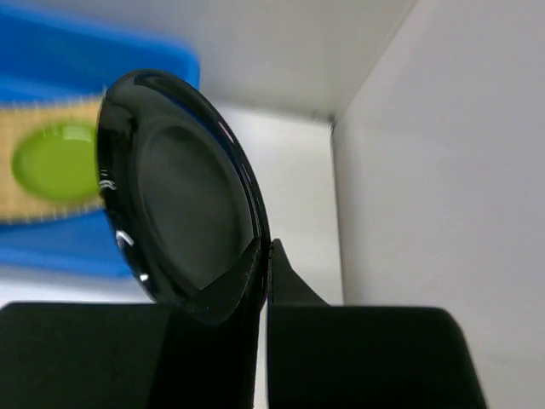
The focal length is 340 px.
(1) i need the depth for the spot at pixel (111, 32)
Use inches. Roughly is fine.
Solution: approximately 19in
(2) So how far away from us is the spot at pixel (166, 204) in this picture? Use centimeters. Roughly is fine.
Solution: approximately 20cm
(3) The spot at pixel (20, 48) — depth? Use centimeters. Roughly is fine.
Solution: approximately 51cm
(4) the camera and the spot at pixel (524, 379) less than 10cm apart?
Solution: no
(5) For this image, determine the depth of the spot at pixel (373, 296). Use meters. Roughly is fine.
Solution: approximately 0.53m
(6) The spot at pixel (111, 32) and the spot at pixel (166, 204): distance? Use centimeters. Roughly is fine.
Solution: approximately 43cm
